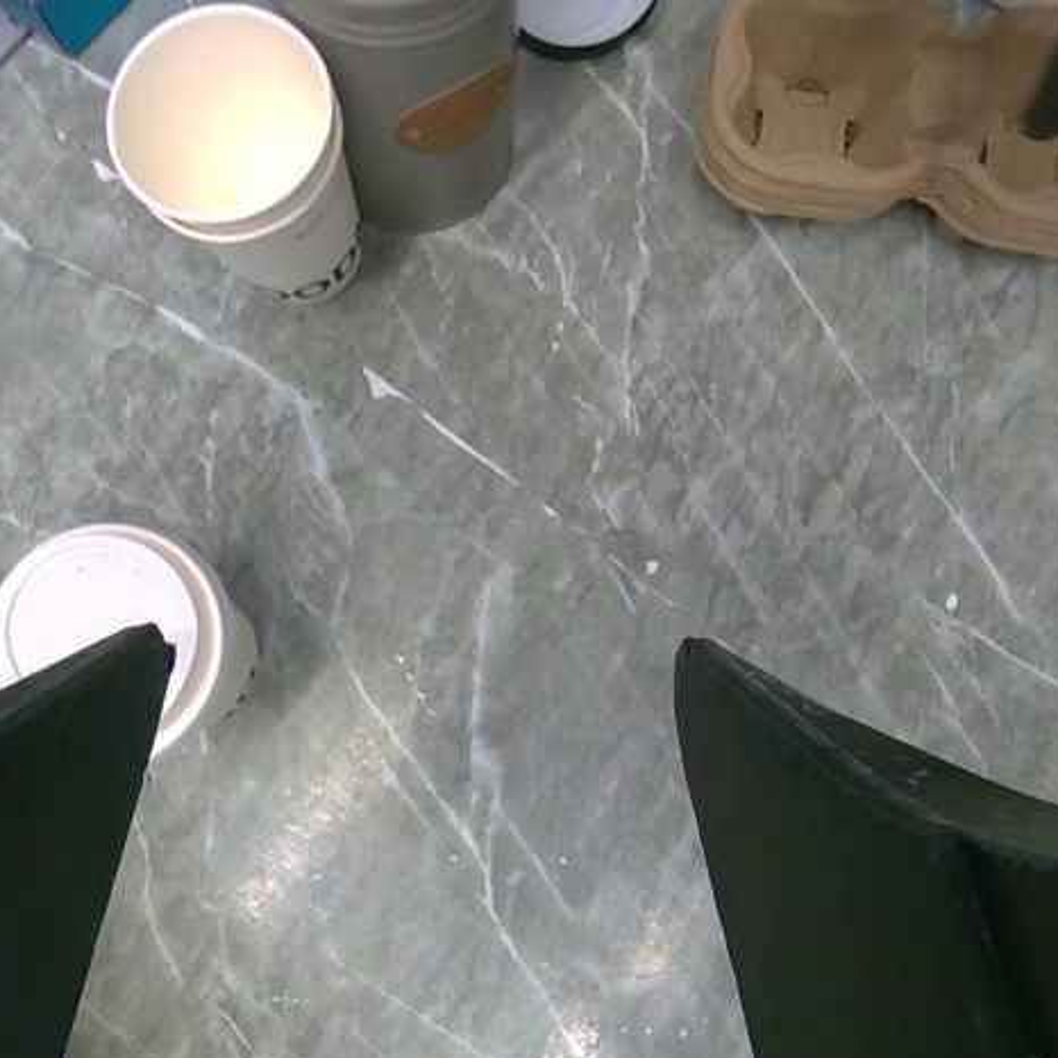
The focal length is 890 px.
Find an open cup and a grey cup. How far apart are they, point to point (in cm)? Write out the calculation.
Open cup: at (223, 126), depth ≈ 34.1 cm
Grey cup: at (421, 94), depth ≈ 35.9 cm
Gap in the image plane ≈ 7.9 cm
Depth gap = 35.9 - 34.1 = 1.8 cm
Straight-line distance = √(gap in the image plane² + depth gap²) = √(7.9² + 1.8²) = 8.1 cm
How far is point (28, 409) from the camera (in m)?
0.455
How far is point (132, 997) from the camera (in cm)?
40.2
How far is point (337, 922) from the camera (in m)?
0.405
